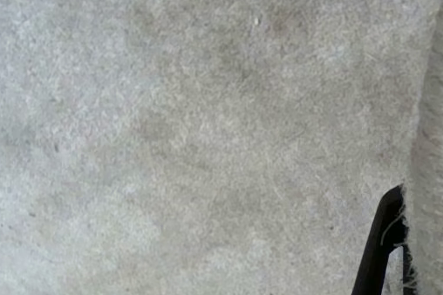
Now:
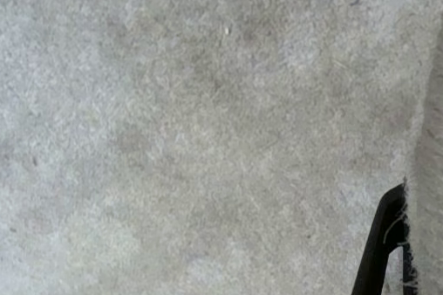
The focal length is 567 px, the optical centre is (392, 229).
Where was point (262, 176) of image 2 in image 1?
[287, 167]
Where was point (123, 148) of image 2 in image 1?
[146, 136]
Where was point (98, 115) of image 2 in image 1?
[122, 103]
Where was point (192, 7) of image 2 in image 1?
out of view
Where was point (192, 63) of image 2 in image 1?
[219, 52]
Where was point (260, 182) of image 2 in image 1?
[284, 173]
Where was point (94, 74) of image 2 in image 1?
[119, 62]
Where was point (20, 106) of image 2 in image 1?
[43, 93]
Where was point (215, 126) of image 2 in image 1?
[241, 116]
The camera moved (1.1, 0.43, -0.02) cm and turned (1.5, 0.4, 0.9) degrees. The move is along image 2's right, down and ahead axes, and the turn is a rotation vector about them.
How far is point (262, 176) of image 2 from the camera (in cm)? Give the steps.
Same point in image 1: (287, 167)
Lens distortion: small
Corrected for the turn = (287, 167) rotated by (-1.5, -0.4, -0.9) degrees = (282, 184)
Parallax in x = 282 - 262 = 20 px
Pixels from centre = 282 - 392 = -110 px
Depth = (focal length * move right - pixels from centre * move ahead) / parallax = (567 * 1.1 - (-110) * (-0.02)) / 20 = (623.7 - 2.2) / 20 = 621.5 / 20 = 31.1 cm
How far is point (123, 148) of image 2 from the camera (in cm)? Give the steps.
Same point in image 1: (146, 136)
Lens distortion: small
Corrected for the turn = (146, 136) rotated by (-1.5, -0.4, -0.9) degrees = (141, 155)
Parallax in x = 141 - 123 = 18 px
Pixels from centre = 141 - 392 = -251 px
Depth = (focal length * move right - pixels from centre * move ahead) / parallax = (567 * 1.1 - (-251) * (-0.02)) / 18 = (623.7 - 5.02) / 18 = 618.68 / 18 = 34.4 cm
